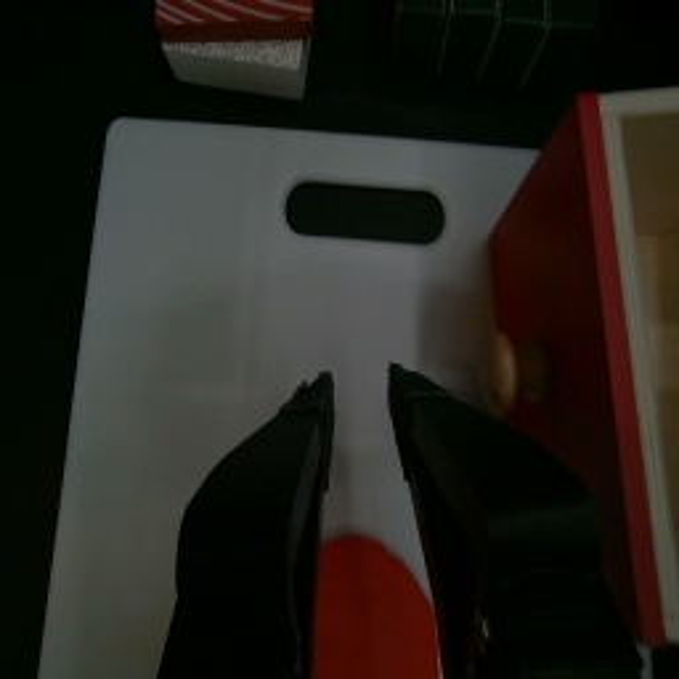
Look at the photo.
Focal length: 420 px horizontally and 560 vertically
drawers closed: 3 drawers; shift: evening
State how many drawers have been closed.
3 drawers
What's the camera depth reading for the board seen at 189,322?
roughly 0.198 m
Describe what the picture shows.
In dim light, a dark two-fingered gripper reaches over a white board with a handle slot, with a red wooden drawer-like object on the right, a red rounded item at the bottom and striped or lined items along the top.
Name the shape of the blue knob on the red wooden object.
The knob is rounded, but it's plain wood-coloured, not blue.
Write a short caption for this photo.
Gripper over a white cutting board
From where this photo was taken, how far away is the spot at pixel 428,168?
roughly 0.208 m
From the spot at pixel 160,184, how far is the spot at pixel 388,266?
roughly 0.118 m
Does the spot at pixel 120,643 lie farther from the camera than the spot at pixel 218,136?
nope
